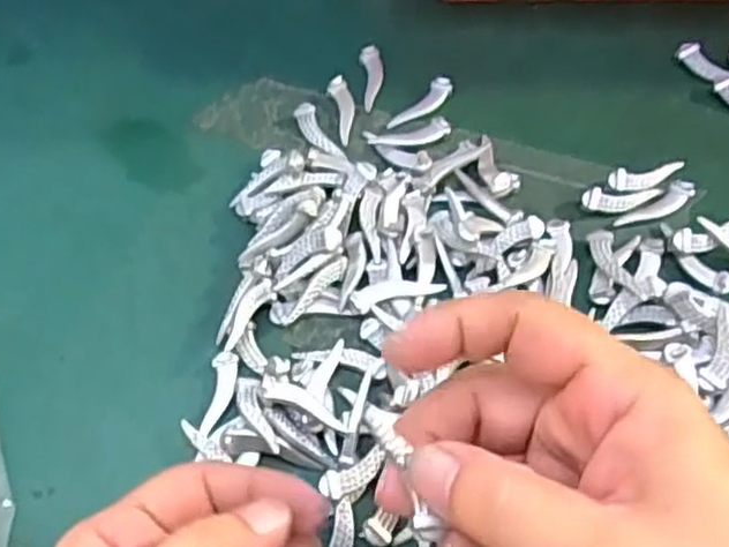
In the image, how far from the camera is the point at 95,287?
13.11 inches

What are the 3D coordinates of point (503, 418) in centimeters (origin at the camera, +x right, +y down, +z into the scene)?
(3.9, 4.0, 21.8)

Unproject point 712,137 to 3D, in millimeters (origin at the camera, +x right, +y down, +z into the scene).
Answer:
(162, -63, 367)

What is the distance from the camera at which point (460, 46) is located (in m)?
0.400

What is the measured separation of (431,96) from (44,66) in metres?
0.206

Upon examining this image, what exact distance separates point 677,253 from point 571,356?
0.157 metres

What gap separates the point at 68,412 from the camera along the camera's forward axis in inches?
12.03

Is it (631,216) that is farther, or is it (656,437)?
(631,216)

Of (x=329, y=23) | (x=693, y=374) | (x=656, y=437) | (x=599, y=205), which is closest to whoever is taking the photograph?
(x=656, y=437)

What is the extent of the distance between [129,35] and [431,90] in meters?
0.169

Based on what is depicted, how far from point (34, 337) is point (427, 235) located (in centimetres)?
16.9

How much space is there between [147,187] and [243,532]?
20.2 centimetres

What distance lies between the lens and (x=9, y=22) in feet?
1.411

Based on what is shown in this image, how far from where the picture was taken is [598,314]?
12.55 inches

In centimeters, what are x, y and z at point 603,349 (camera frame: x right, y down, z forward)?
(6.0, 1.9, 19.7)

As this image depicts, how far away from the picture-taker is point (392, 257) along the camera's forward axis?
12.93 inches

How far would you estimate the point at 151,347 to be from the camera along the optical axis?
1.050ft

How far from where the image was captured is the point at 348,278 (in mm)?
328

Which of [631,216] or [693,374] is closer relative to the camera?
[693,374]

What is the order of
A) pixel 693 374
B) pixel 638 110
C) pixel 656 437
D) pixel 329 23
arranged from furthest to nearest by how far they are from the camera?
pixel 329 23 > pixel 638 110 > pixel 693 374 > pixel 656 437

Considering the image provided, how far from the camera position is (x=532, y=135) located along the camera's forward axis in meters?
0.371

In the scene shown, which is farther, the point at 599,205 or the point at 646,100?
the point at 646,100

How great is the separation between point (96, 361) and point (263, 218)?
0.091m
